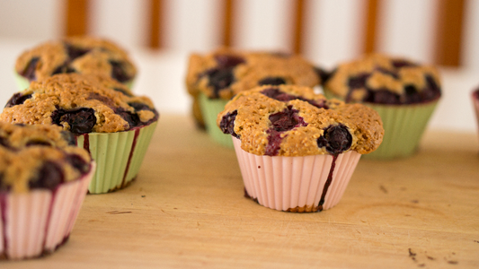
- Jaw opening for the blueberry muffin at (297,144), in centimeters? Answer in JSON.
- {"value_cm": 7.7}
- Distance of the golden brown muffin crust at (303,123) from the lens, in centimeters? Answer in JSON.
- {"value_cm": 37.0}
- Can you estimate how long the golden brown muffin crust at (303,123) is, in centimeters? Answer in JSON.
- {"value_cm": 8.3}
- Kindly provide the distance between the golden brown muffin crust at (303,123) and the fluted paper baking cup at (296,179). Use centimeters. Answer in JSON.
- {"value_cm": 2.9}
